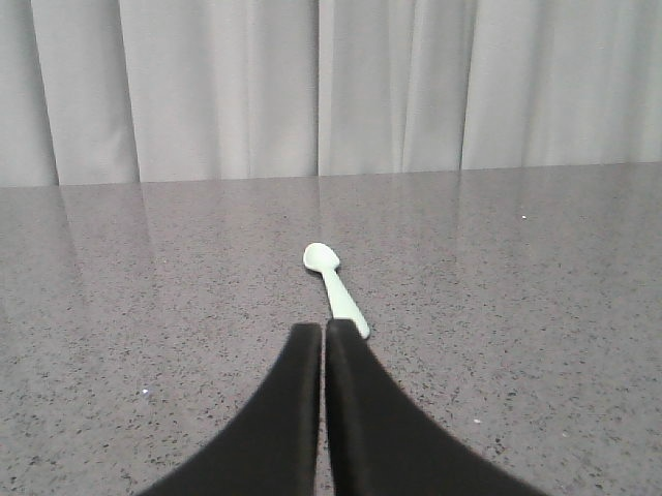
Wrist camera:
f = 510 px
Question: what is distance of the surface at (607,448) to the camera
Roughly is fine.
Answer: 264 mm

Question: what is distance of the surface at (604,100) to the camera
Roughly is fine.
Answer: 812 mm

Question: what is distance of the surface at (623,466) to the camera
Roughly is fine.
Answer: 253 mm

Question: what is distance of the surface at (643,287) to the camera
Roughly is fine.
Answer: 429 mm

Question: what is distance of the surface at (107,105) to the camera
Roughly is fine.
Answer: 753 mm

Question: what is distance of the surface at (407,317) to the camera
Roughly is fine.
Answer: 391 mm

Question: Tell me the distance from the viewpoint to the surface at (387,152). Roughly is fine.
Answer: 819 mm

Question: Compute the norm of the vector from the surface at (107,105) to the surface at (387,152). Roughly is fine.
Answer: 423 mm

